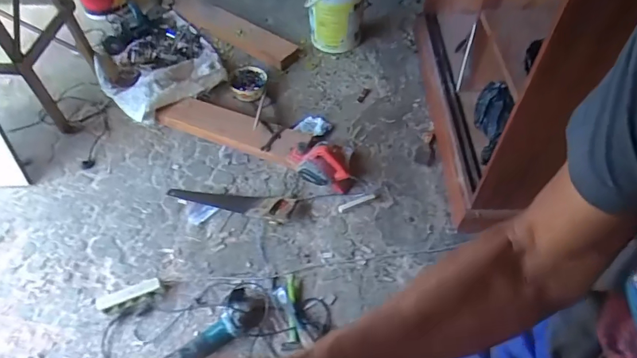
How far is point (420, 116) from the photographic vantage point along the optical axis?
187.4cm

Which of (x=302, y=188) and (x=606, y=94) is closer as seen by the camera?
(x=606, y=94)

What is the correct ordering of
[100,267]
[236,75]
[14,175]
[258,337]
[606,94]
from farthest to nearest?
[236,75], [14,175], [100,267], [258,337], [606,94]

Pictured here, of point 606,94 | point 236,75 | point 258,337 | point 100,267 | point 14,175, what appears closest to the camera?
point 606,94

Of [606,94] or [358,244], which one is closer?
[606,94]

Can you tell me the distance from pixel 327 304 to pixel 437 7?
149.8 cm

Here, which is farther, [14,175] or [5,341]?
[14,175]

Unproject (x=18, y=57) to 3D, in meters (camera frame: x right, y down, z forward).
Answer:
(-1.074, -0.435, 1.518)

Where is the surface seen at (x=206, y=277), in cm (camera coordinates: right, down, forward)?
(-37.6, 32.9, 141.8)

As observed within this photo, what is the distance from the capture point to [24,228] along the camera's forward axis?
5.052 feet

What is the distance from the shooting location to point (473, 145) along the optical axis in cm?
155.2

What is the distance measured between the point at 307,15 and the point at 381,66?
0.443m

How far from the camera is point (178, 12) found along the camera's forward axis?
7.022 ft

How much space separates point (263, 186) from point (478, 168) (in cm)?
79.2

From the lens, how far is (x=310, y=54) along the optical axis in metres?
2.036

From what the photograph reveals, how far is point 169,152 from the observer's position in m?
1.747

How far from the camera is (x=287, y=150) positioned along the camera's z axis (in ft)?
5.372

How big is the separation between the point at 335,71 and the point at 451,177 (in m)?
0.805

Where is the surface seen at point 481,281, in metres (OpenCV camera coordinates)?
(0.136, 0.086, 0.354)

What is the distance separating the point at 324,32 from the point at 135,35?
3.153 feet

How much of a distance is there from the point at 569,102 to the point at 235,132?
1171 mm

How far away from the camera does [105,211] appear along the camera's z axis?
5.178ft

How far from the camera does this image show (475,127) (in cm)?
161.4
